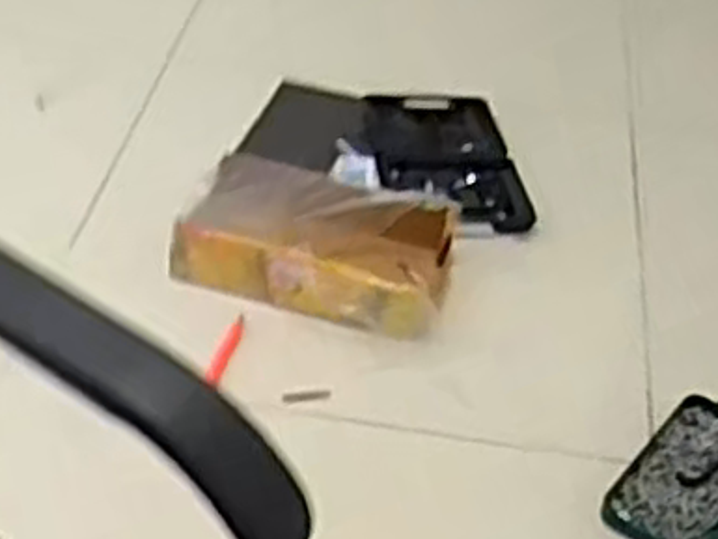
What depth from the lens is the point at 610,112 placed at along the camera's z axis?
2112mm

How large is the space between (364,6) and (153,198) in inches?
28.57

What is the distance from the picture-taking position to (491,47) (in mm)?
2215

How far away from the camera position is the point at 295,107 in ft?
6.64

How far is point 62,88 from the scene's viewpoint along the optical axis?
200.5 cm

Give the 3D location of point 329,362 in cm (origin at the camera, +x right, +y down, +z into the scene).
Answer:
(-3.8, 11.9, 159.0)

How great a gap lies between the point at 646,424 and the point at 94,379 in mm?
1051

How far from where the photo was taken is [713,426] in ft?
4.97

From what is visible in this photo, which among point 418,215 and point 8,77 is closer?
point 418,215

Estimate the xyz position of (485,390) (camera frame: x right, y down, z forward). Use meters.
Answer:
(0.159, 0.152, 1.555)

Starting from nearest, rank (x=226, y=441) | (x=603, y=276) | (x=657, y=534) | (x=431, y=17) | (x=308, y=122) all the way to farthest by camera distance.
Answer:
(x=226, y=441) < (x=657, y=534) < (x=603, y=276) < (x=308, y=122) < (x=431, y=17)

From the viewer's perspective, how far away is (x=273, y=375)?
1.61 m

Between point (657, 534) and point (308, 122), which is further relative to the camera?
point (308, 122)

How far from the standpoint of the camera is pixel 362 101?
1.99 meters

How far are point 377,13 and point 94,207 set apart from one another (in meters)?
0.81

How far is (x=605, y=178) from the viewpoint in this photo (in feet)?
6.70

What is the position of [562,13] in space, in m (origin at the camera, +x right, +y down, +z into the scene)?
(0.369, -0.464, 2.265)

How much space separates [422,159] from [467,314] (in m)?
0.39

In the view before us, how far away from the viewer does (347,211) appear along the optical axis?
5.622 feet

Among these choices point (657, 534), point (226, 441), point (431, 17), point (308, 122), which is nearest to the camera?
point (226, 441)

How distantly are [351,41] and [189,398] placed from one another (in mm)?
1748

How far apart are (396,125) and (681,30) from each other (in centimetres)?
57.3

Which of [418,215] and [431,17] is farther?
[431,17]
